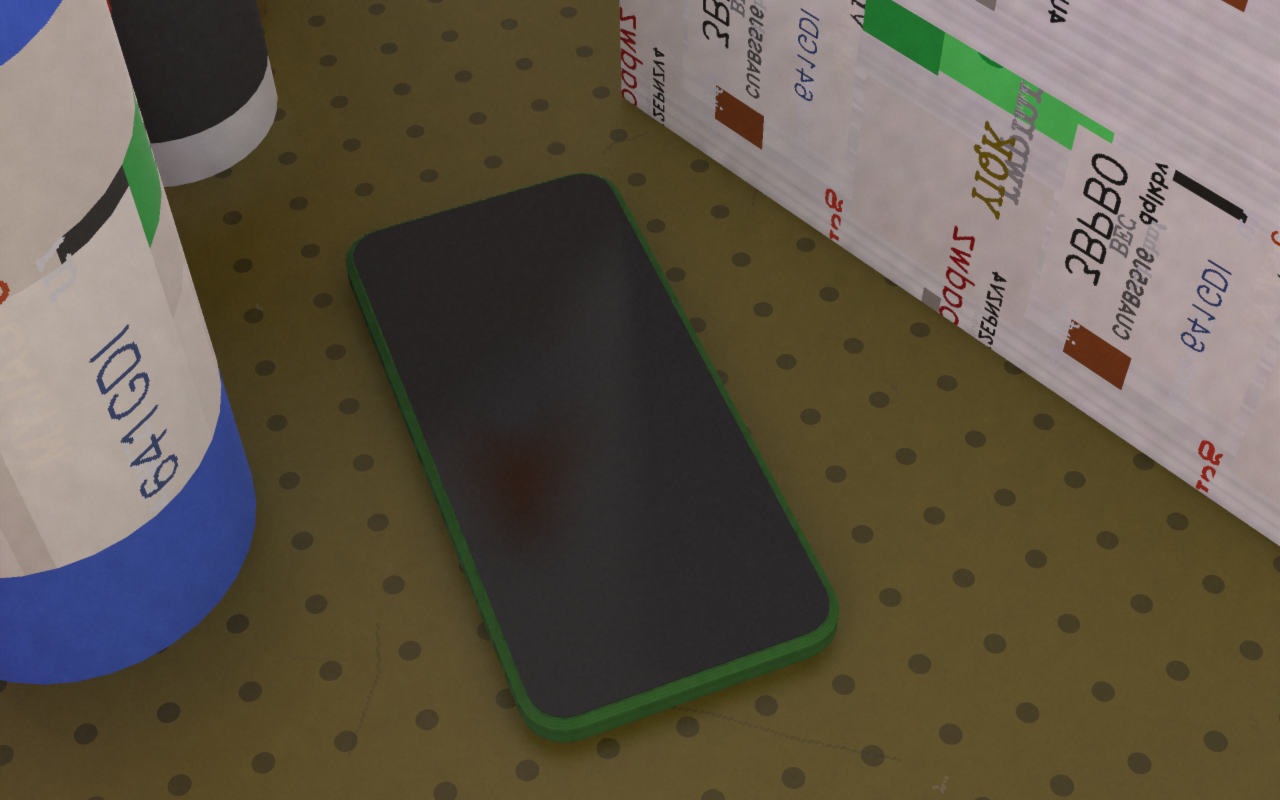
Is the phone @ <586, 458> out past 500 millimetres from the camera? No.
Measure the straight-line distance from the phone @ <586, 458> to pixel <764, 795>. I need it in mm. About 83 millimetres apart.
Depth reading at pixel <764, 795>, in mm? It's about 352 millimetres away.
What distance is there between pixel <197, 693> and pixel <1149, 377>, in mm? About 206 millimetres apart.
